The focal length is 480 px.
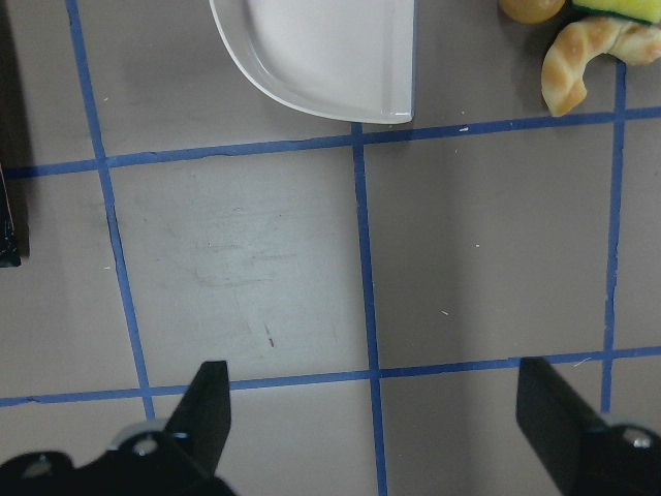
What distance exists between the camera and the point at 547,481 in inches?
20.75

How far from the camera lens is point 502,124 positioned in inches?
17.38

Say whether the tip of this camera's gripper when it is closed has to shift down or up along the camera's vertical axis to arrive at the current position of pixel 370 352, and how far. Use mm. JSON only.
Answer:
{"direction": "down", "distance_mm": 69}

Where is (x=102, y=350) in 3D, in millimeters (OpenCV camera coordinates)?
(-240, 106, 491)

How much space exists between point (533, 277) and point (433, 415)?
0.582 feet

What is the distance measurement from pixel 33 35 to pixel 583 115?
1.629 ft

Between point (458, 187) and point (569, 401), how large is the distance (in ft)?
1.171

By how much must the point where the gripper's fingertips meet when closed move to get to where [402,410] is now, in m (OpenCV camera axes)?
(0.055, 0.134, 0.348)

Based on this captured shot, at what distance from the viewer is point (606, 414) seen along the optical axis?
1.671ft

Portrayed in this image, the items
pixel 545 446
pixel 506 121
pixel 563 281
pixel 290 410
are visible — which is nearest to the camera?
pixel 545 446

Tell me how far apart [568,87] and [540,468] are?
394 mm

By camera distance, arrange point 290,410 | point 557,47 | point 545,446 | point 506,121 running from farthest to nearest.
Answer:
point 290,410 → point 506,121 → point 557,47 → point 545,446

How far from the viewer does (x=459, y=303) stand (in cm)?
48.0

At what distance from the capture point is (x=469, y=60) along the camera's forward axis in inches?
16.89

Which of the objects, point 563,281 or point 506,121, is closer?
point 506,121

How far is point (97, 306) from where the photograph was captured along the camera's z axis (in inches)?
18.91

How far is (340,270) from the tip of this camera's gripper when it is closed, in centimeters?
31.3

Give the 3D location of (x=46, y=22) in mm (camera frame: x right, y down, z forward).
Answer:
(-255, -196, 420)

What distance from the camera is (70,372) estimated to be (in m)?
0.497

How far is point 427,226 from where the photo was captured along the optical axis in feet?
1.516

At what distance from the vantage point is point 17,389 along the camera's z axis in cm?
50.1

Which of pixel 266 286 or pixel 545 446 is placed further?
pixel 266 286

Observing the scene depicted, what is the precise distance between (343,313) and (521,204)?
0.659 feet

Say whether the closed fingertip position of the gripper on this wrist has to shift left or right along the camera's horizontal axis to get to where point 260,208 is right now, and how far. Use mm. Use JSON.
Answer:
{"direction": "left", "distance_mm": 85}

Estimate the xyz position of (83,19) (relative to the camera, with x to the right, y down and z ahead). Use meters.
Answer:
(-0.223, -0.199, 0.420)

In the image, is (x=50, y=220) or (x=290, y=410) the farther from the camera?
(x=290, y=410)

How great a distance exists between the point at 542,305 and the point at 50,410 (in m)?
0.521
